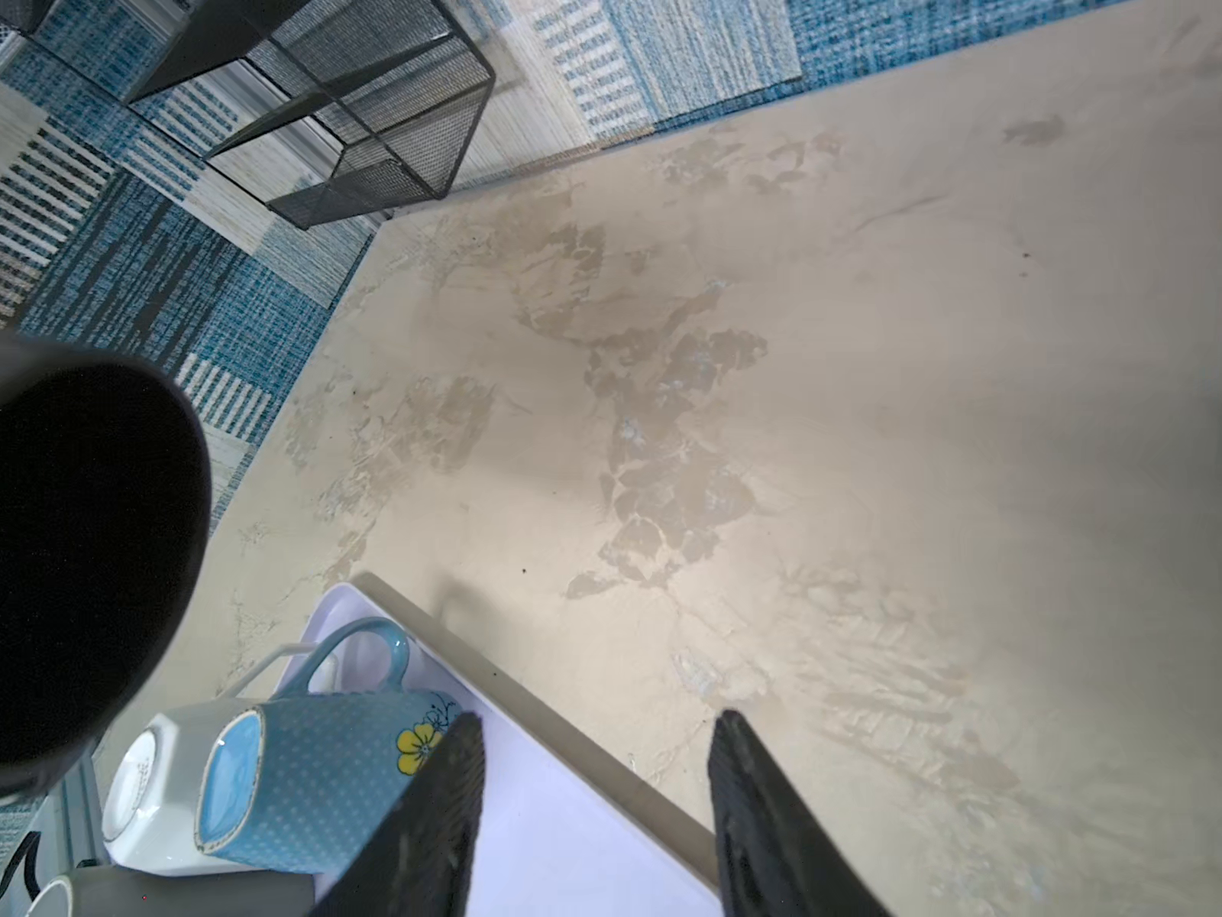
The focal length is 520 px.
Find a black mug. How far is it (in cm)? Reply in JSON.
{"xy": [53, 600], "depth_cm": 12.6}
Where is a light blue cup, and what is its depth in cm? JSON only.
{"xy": [313, 759], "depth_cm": 23.3}
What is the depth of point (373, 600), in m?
0.39
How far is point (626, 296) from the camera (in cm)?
37.0
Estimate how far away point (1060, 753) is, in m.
0.16
